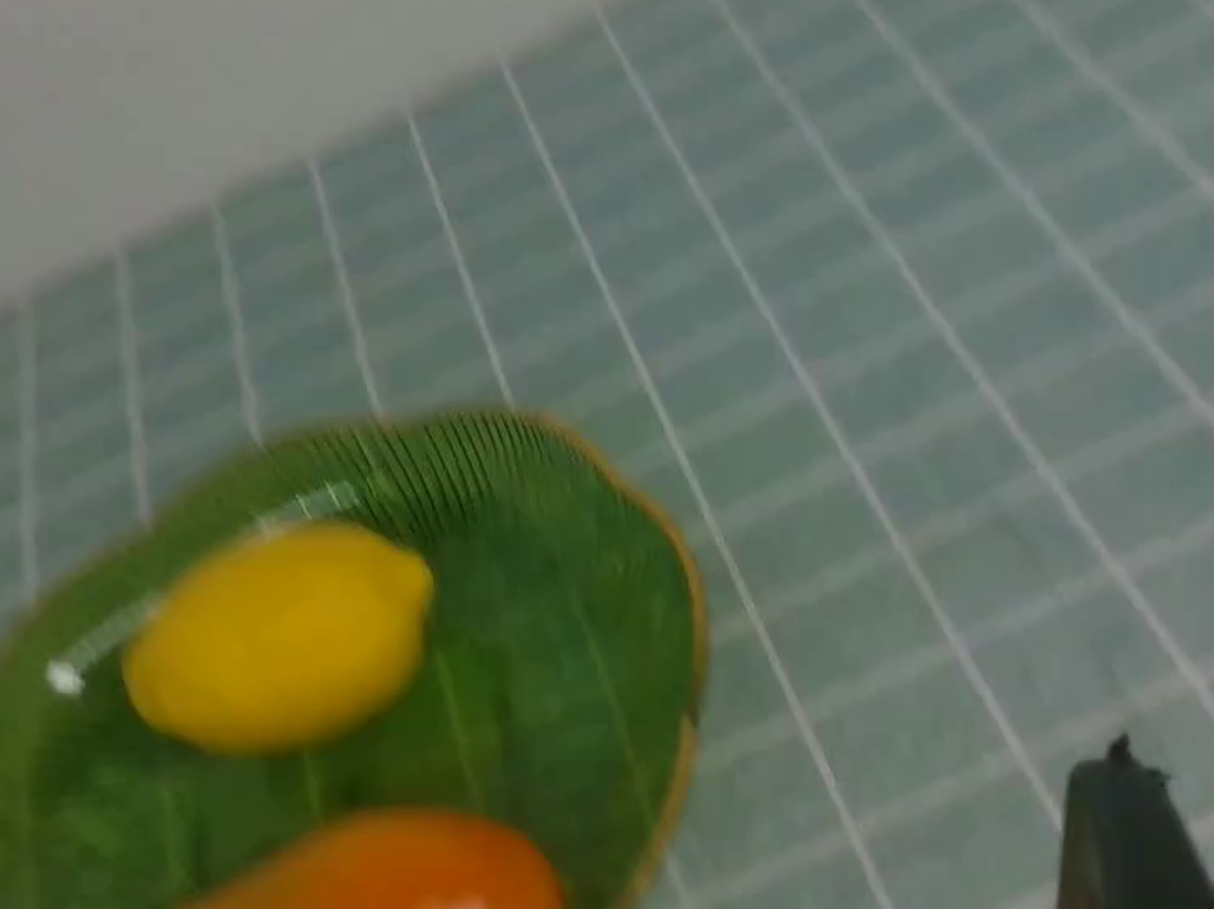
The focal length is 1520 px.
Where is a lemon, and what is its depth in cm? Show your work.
Pixel: (278, 648)
Edge pixels: (126, 681), (429, 603)
Apparent span = √((429 - 126)² + (681 - 603)²) = 313 px
Actual span ≈ 9.2 cm
Distance = focal length × actual span / apparent span = 1520 × 9.2 / 313 = 44.7 cm
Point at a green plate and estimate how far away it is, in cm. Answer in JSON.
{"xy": [92, 824], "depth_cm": 48.1}
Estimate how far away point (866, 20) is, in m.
0.590
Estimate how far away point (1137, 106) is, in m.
0.512
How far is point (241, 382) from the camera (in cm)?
60.0
